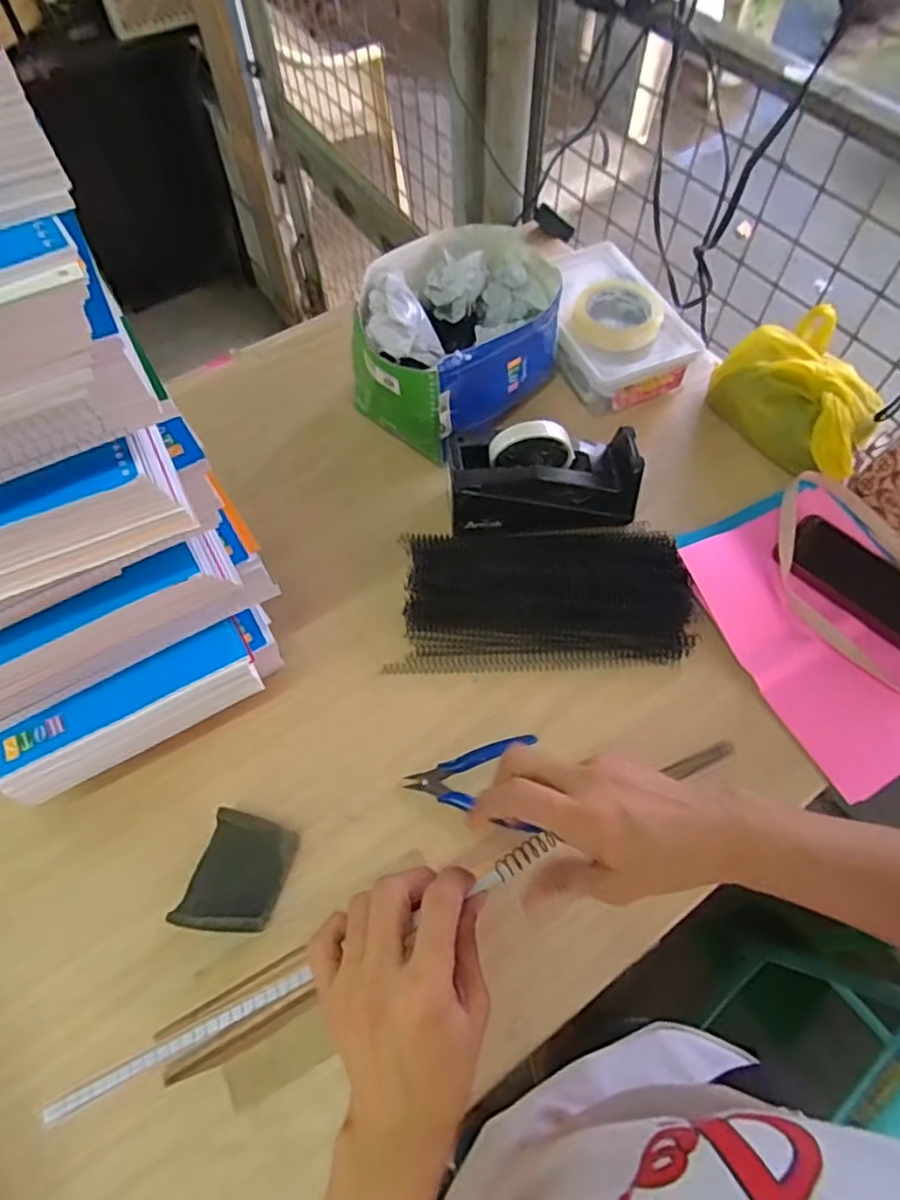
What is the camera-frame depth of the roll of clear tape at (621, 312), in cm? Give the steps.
Edge pixels: (568, 319), (663, 318)
True size parallel to the image plane ~ 11.5 cm
Size in the image = sqrt((663 - 568)**2 + (319 - 318)**2) = 95 px
Focal length ~ 640 px
Distance = focal length * true size / size in the image = 640 * 11.5 / 95 = 77.5 cm
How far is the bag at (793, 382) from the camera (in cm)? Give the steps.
Edge pixels: (725, 357), (854, 471)
True size parallel to the image plane ~ 19.3 cm
Size in the image = sqrt((854 - 725)**2 + (471 - 357)**2) = 172 px
Distance = focal length * true size / size in the image = 640 * 19.3 / 172 = 71.8 cm
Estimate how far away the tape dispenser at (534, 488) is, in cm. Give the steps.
Edge pixels: (451, 486), (643, 475)
True size parallel to the image plane ~ 20.1 cm
Size in the image = sqrt((643 - 451)**2 + (486 - 475)**2) = 192 px
Distance = focal length * true size / size in the image = 640 * 20.1 / 192 = 67.0 cm
